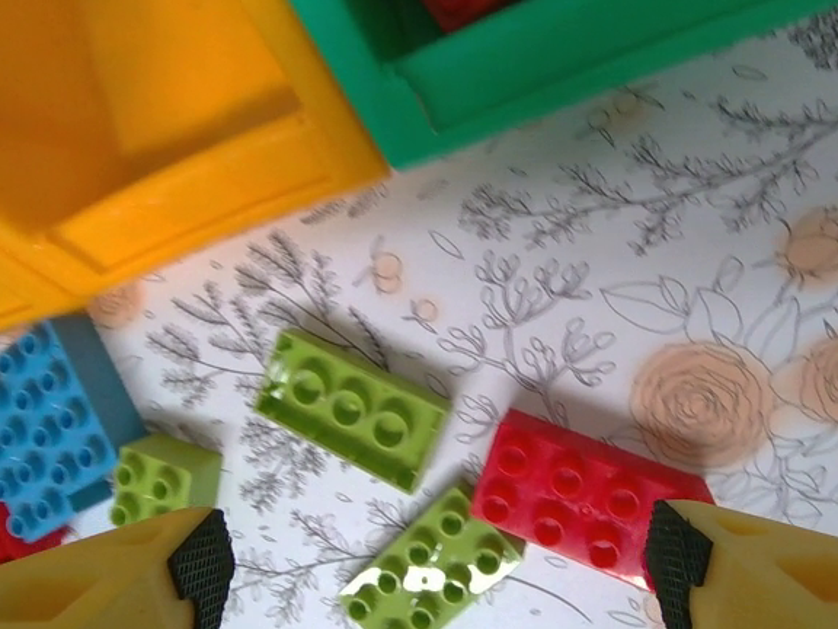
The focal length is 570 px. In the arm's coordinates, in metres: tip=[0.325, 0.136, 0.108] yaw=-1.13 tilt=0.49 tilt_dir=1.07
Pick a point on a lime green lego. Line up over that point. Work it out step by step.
Lime green lego: pixel (451, 555)
Where the gripper would land: (516, 420)
Offset right in the picture: about -0.023 m
Offset up in the picture: about -0.048 m
Picture right, in the arm's axes = (cos(yaw), sin(yaw)) = (cos(-1.13), sin(-1.13)) = (0.427, -0.904)
Picture up, in the arm's axes = (-sin(yaw), cos(yaw)) = (0.904, 0.427)
Move = offset right * picture right + offset up * picture up = -0.023 * (0.427, -0.904) + (-0.048) * (0.904, 0.427) = (-0.053, 0.000) m
Goal = tip + move = (0.325, 0.136) + (-0.053, 0.000) = (0.272, 0.136) m
Distance to move = sqrt((-0.053)^2 + 0.000^2) = 0.053 m
Already lined up (within 0.02 m)? 0.053 >= 0.02, so no
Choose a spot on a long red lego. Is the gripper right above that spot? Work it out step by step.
Long red lego: pixel (562, 489)
Where the gripper would land: (516, 420)
Offset right in the picture: about 0.014 m
Offset up in the picture: about -0.019 m
Picture right, in the arm's axes = (cos(yaw), sin(yaw)) = (cos(-1.13), sin(-1.13)) = (0.427, -0.904)
Picture up, in the arm's axes = (-sin(yaw), cos(yaw)) = (0.904, 0.427)
Move = offset right * picture right + offset up * picture up = 0.014 * (0.427, -0.904) + (-0.019) * (0.904, 0.427) = (-0.011, -0.021) m
Goal = tip + move = (0.325, 0.136) + (-0.011, -0.021) = (0.314, 0.115) m
Distance to move = sqrt((-0.011)^2 + (-0.021)^2) = 0.024 m
Lined up (within 0.02 m)? 0.024 >= 0.02, so no
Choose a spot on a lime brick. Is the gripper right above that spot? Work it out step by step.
Lime brick: pixel (329, 395)
Where the gripper would land: (516, 420)
Offset right in the picture: about -0.065 m
Offset up in the picture: about 0.004 m
Picture right, in the arm's axes = (cos(yaw), sin(yaw)) = (cos(-1.13), sin(-1.13)) = (0.427, -0.904)
Picture up, in the arm's axes = (-sin(yaw), cos(yaw)) = (0.904, 0.427)
Move = offset right * picture right + offset up * picture up = -0.065 * (0.427, -0.904) + 0.004 * (0.904, 0.427) = (-0.024, 0.060) m
Goal = tip + move = (0.325, 0.136) + (-0.024, 0.060) = (0.301, 0.196) m
Distance to move = sqrt((-0.024)^2 + 0.060^2) = 0.065 m
Lined up (within 0.02 m)? 0.065 >= 0.02, so no
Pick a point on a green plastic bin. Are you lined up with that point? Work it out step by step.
Green plastic bin: pixel (429, 92)
Where the gripper would land: (516, 420)
Offset right in the picture: about -0.016 m
Offset up in the picture: about 0.088 m
Picture right, in the arm's axes = (cos(yaw), sin(yaw)) = (cos(-1.13), sin(-1.13)) = (0.427, -0.904)
Picture up, in the arm's axes = (-sin(yaw), cos(yaw)) = (0.904, 0.427)
Move = offset right * picture right + offset up * picture up = -0.016 * (0.427, -0.904) + 0.088 * (0.904, 0.427) = (0.073, 0.052) m
Goal = tip + move = (0.325, 0.136) + (0.073, 0.052) = (0.398, 0.188) m
Distance to move = sqrt(0.073^2 + 0.052^2) = 0.090 m
Lined up (within 0.02 m)? 0.090 >= 0.02, so no
